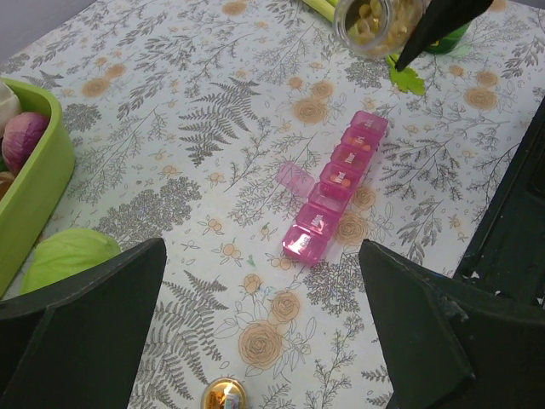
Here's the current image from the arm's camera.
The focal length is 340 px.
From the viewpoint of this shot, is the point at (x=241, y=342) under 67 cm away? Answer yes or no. Yes.
